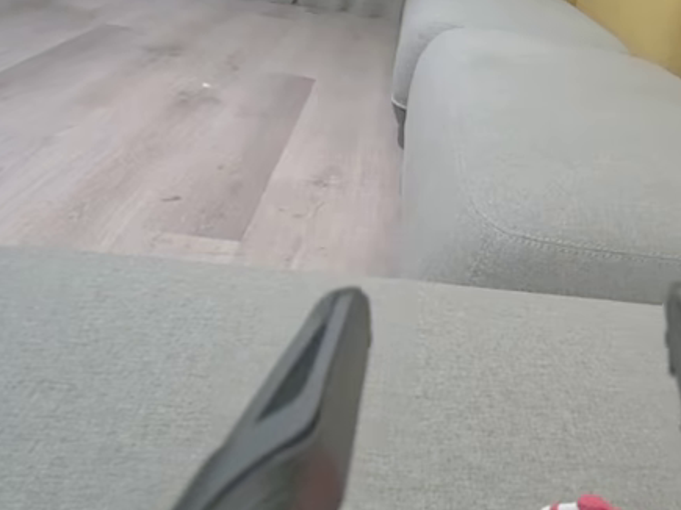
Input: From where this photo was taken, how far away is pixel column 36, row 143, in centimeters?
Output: Roughly 169 cm
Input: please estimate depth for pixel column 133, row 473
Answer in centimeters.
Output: Roughly 32 cm
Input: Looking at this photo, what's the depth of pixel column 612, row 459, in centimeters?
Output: Roughly 33 cm
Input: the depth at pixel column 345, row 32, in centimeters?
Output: Roughly 327 cm
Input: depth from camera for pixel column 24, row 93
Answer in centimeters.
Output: Roughly 199 cm
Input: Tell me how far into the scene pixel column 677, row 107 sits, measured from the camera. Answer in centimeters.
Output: Roughly 113 cm
